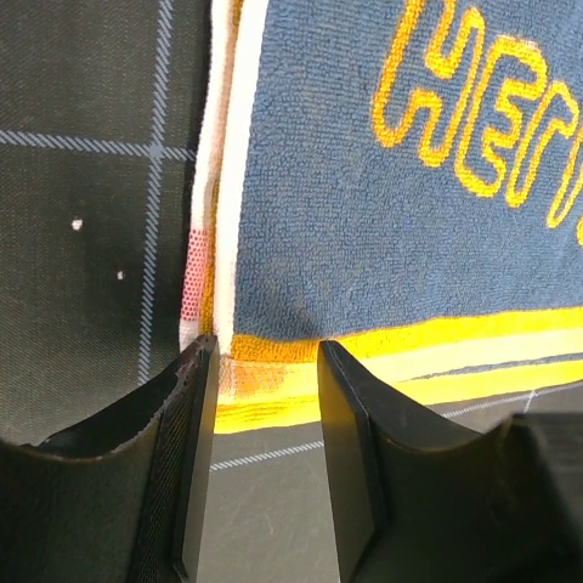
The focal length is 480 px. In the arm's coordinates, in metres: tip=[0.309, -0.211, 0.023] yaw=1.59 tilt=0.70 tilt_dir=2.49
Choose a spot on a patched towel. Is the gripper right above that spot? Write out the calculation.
Patched towel: pixel (440, 203)
Where the gripper would land: (263, 349)
Gap right in the picture ≈ 0.068 m
Gap up in the picture ≈ 0.042 m
Picture right, in the arm's axes = (cos(yaw), sin(yaw)) = (cos(1.59), sin(1.59)) = (-0.019, 1.000)
Picture up, in the arm's axes = (-sin(yaw), cos(yaw)) = (-1.000, -0.019)
Move = gap right × picture right + gap up × picture up = 0.068 × (-0.019, 1.000) + 0.042 × (-1.000, -0.019) = (-0.043, 0.067) m
Goal = tip + move = (0.309, -0.211) + (-0.043, 0.067) = (0.266, -0.144) m
Length of the move = √((-0.043)² + 0.067²) = 0.080 m
Lined up (within 0.02 m)? 0.080 ≥ 0.02, so no
